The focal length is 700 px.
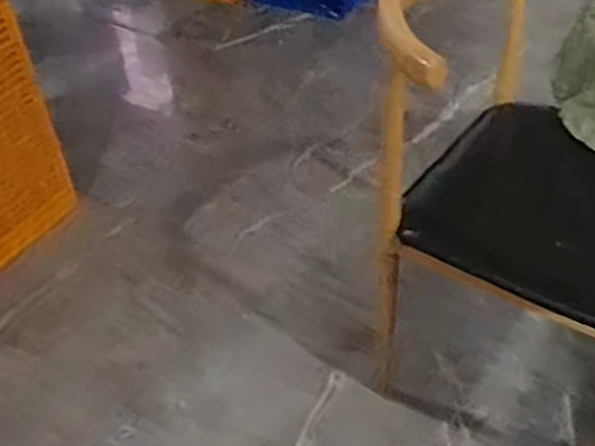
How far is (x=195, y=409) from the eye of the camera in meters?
1.306

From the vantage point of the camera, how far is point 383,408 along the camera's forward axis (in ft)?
4.244

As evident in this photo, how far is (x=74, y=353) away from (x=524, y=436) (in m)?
0.920

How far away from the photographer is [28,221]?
5.493 feet

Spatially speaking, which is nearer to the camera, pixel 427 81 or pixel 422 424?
pixel 427 81

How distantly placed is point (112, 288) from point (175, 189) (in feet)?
1.000

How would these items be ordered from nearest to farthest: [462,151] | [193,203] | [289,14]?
[462,151], [193,203], [289,14]

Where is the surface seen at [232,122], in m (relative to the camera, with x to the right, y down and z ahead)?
(-0.216, -0.335, 2.320)

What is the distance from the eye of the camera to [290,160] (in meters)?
1.936

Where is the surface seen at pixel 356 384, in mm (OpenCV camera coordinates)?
(114, 308, 1341)

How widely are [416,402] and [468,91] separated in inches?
39.68

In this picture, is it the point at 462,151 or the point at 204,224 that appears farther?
the point at 204,224

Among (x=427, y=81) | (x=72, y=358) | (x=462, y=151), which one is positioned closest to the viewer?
(x=427, y=81)

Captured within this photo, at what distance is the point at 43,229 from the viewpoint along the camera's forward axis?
170.7 cm

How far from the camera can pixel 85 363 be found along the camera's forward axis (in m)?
1.509

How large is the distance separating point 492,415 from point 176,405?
572mm

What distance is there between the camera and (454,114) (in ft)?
6.394

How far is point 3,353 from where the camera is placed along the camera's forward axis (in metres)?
1.481

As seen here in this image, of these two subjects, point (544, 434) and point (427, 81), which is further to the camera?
point (544, 434)

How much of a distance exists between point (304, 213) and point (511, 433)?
827 millimetres

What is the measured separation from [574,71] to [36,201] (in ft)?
4.033

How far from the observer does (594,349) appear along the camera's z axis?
130.9 centimetres

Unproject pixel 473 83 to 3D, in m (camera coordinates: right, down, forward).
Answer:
(0.508, -0.403, 1.972)
